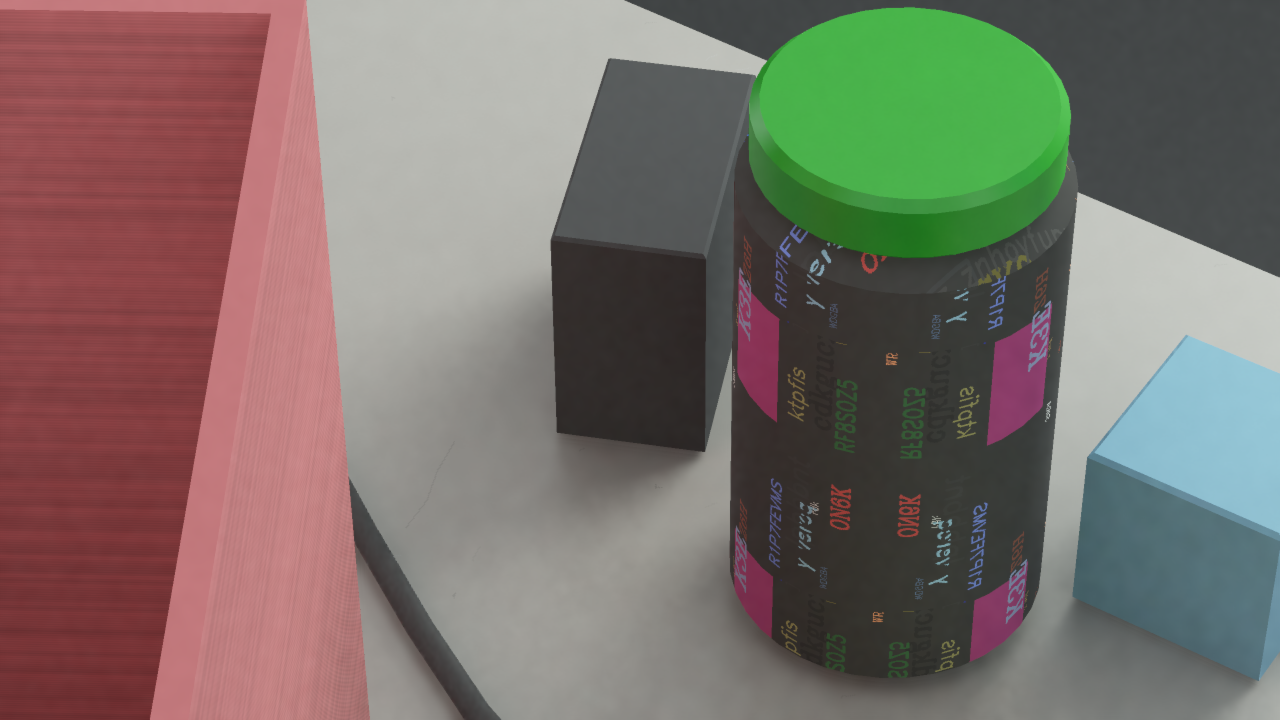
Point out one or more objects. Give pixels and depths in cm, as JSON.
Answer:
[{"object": "box", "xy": [649, 256], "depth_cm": 80.2}]

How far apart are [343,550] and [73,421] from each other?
55 millimetres

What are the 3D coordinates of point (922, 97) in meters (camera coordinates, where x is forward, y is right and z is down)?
(0.719, 0.055, -0.051)

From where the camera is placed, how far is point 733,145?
0.827m

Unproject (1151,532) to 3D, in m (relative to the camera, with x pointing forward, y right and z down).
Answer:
(0.779, 0.108, 0.037)

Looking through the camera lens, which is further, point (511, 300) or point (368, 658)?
point (511, 300)

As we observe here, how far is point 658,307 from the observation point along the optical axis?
2.665 feet

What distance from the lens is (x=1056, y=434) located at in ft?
2.772

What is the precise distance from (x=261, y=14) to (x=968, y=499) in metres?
0.212

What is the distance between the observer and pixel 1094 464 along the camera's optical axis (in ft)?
2.548

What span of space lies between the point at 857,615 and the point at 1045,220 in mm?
102

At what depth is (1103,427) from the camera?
0.846 metres

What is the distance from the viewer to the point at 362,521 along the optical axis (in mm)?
818

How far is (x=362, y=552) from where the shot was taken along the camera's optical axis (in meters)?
0.814

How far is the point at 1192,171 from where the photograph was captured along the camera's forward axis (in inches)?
72.94

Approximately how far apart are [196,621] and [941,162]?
24.2cm

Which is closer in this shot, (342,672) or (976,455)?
(342,672)

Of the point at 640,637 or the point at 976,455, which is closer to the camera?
the point at 976,455
